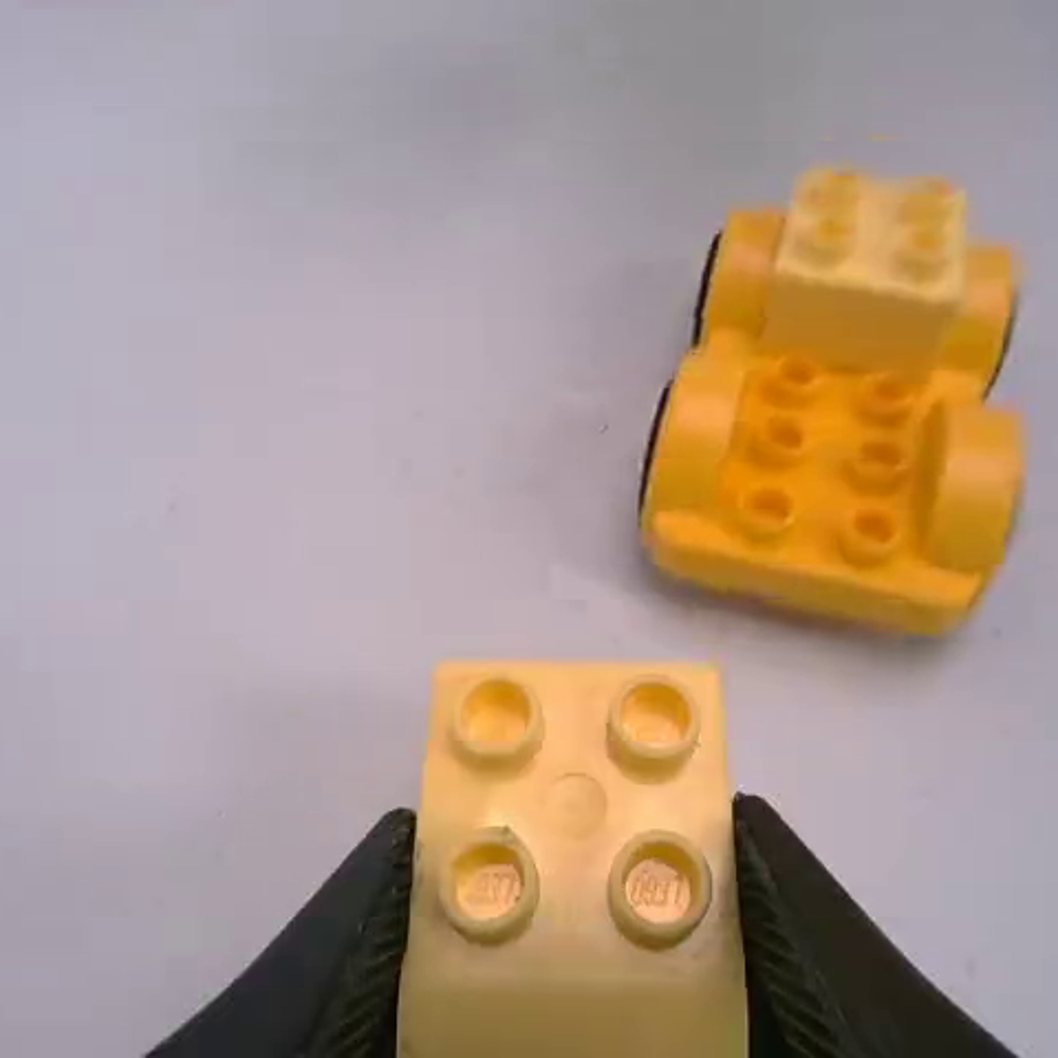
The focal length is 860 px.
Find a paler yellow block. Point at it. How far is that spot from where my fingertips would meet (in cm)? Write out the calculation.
Where the fingertips would meet: at (574, 849), depth ~ 9.5 cm
Paler yellow block: at (574, 909), depth ~ 8.3 cm
Ahead = object depth - fingertip depth = 8.3 - 9.5 = -1.2 cm
Right of the fingertips ~ 0.0 cm
Down from the fingertips ~ 0.1 cm
Straight-line distance = sqrt(ahead**2 + right**2 + down**2) = sqrt((-1.2)**2 + 0.0**2 + 0.1**2) = 1.2 cm
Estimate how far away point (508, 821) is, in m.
0.087
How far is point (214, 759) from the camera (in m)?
0.136
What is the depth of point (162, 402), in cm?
18.5
